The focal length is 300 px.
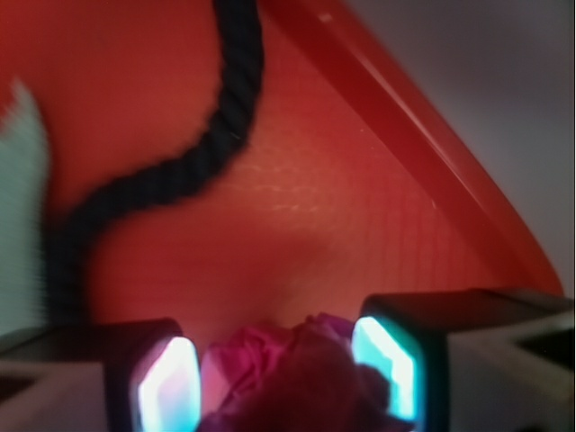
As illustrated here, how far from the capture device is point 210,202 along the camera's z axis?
0.136 meters

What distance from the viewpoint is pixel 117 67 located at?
13.0cm

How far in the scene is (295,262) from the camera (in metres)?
0.140

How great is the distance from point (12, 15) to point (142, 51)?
75 millimetres

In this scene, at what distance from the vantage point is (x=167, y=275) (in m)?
0.138

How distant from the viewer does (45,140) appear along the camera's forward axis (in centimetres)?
13.1

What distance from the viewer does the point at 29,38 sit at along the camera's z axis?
0.127 m

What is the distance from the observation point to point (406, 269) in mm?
143

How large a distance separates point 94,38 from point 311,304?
0.528 feet

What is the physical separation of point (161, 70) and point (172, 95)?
13 millimetres

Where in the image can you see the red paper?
(289,379)

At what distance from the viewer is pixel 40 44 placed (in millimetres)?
127

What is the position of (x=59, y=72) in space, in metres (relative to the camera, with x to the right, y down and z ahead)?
(-0.100, -0.069, 0.129)

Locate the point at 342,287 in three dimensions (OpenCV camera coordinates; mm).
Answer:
(33, 32, 142)

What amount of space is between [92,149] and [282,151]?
0.087 metres
